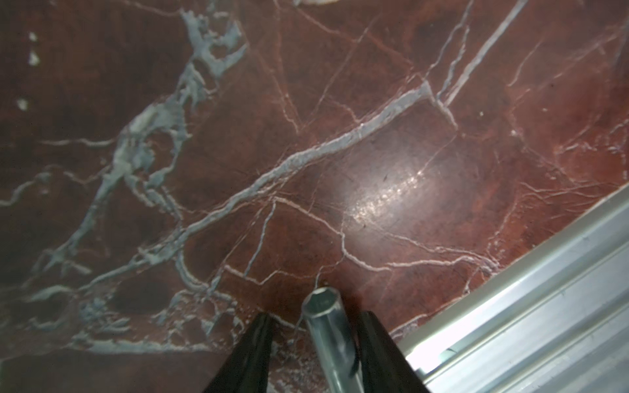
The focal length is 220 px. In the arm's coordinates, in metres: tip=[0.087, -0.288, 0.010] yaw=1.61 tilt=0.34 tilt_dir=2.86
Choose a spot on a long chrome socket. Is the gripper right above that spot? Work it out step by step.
Long chrome socket: at (328, 336)
Going straight down, the gripper lands at: (313, 320)
Gap right in the image ~ 0.006 m
Gap up in the image ~ -0.002 m
Image right, in the arm's axes = (cos(yaw), sin(yaw)) = (cos(1.61), sin(1.61)) = (-0.039, 0.999)
Image up, in the arm's axes = (-sin(yaw), cos(yaw)) = (-0.999, -0.039)
Move = gap right * image right + gap up * image up = 0.006 * (-0.039, 0.999) + (-0.002) * (-0.999, -0.039) = (0.002, 0.006) m
Target = tip + move = (0.087, -0.288) + (0.002, 0.006) = (0.089, -0.282) m
Length of the move = sqrt(0.002**2 + 0.006**2) = 0.006 m
Lined up (within 0.02 m)? 0.006 < 0.02, so yes
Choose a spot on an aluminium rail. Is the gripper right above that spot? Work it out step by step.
Aluminium rail: at (544, 289)
Going straight down, the gripper lands at: (313, 320)
Gap right in the image ~ 0.115 m
Gap up in the image ~ 0.005 m
Image right, in the arm's axes = (cos(yaw), sin(yaw)) = (cos(1.61), sin(1.61)) = (-0.039, 0.999)
Image up, in the arm's axes = (-sin(yaw), cos(yaw)) = (-0.999, -0.039)
Move = gap right * image right + gap up * image up = 0.115 * (-0.039, 0.999) + 0.005 * (-0.999, -0.039) = (-0.009, 0.115) m
Target = tip + move = (0.087, -0.288) + (-0.009, 0.115) = (0.078, -0.173) m
Length of the move = sqrt((-0.009)**2 + 0.115**2) = 0.115 m
Lined up (within 0.02 m)? 0.115 >= 0.02, so no
